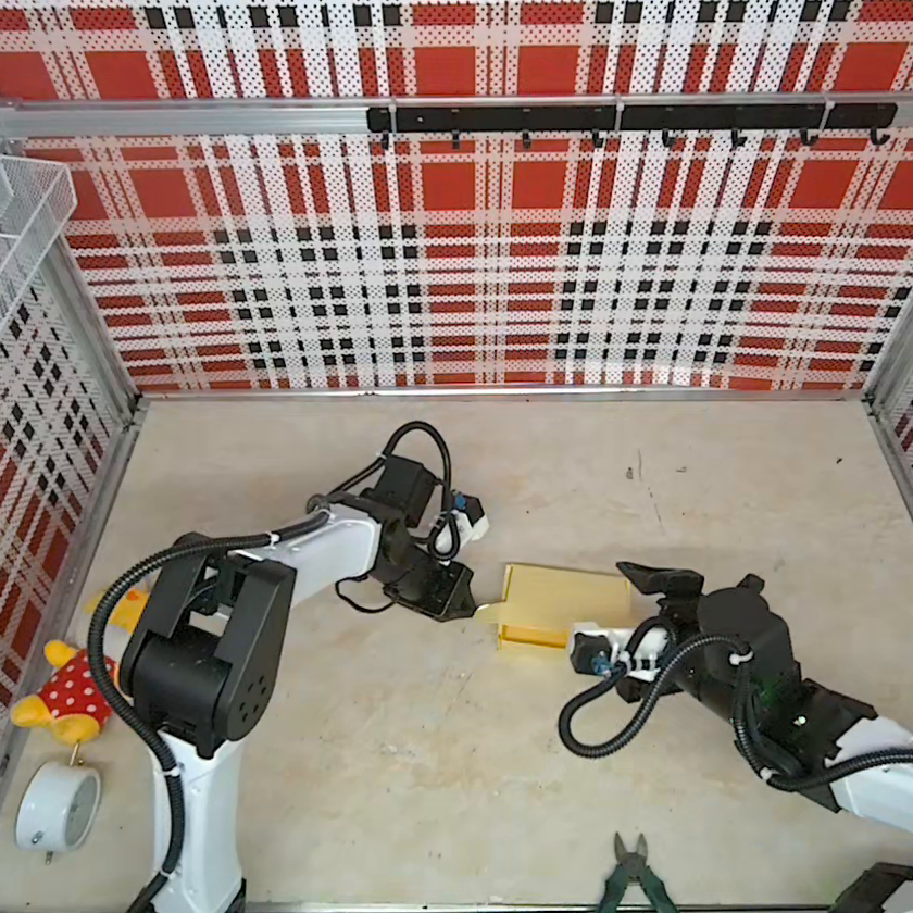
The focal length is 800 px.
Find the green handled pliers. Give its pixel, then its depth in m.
(630, 865), 0.803 m
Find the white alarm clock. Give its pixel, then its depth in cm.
(59, 807), 77.8 cm
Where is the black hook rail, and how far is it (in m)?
(385, 124), 0.898 m
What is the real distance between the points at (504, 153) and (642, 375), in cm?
44.5
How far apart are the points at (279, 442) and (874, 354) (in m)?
0.92
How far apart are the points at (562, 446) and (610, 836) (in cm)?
53.1
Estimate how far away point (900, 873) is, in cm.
66.4
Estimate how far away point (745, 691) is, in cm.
63.2
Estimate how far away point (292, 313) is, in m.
1.17
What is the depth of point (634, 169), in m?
0.99
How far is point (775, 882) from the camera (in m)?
0.80
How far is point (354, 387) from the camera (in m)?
1.29
